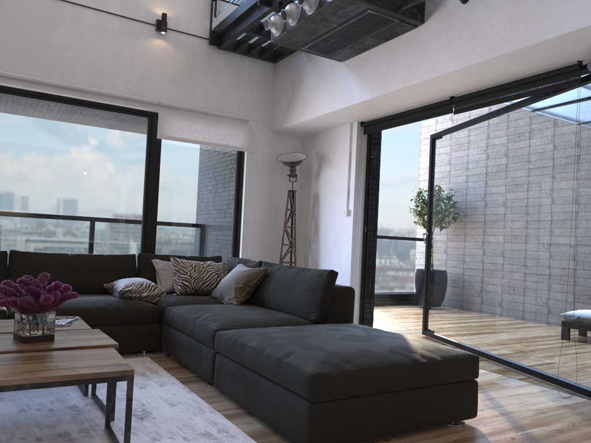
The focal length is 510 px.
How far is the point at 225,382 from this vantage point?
8.87 ft

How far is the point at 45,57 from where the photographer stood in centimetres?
441

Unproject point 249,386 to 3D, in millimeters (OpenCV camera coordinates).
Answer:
(-221, 760, 2468)

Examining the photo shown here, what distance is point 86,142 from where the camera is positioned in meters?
4.66

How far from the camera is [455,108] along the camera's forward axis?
399cm

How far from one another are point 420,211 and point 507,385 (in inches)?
184

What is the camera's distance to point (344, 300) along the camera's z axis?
3.34 metres

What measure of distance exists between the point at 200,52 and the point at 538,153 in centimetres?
331

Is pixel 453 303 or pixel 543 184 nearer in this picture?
pixel 543 184

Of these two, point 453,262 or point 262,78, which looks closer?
point 453,262

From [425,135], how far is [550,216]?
5182 millimetres

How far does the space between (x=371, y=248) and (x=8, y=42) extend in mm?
3674

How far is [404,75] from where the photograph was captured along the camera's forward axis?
150 inches

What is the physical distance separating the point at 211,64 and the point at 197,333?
123 inches

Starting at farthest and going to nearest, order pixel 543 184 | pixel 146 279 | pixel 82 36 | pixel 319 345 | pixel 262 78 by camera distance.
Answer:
pixel 262 78 → pixel 82 36 → pixel 146 279 → pixel 543 184 → pixel 319 345

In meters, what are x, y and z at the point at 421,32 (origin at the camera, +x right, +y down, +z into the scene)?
(0.91, -1.42, 3.69)

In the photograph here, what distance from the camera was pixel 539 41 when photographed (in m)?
2.88

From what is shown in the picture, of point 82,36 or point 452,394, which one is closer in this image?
point 452,394

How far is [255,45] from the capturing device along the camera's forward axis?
5.24m

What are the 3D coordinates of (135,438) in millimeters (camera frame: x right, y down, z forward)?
(-666, 871, 2135)

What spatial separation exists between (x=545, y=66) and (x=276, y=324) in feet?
7.71

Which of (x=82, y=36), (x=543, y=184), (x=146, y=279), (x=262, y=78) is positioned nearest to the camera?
(x=543, y=184)

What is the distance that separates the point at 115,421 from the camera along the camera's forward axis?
2.31m
